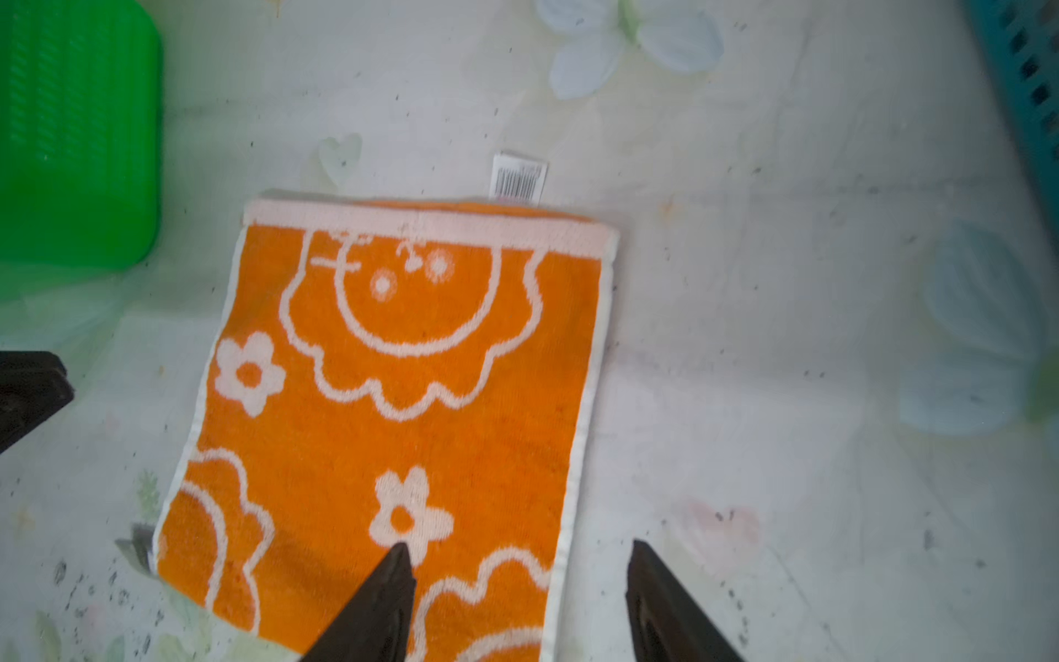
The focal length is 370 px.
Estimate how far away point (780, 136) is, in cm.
17.6
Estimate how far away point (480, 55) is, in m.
0.22
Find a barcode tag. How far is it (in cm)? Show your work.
Position in the image: (516, 185)
Endpoints: (491, 175), (543, 182)
Span in the image = sqrt((543 - 491)**2 + (182 - 175)**2) = 52 px
Actual span ~ 3.1 cm
Distance from the camera = focal length * actual span / span in the image = 370 * 3.1 / 52 = 22.1 cm
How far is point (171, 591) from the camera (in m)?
0.26
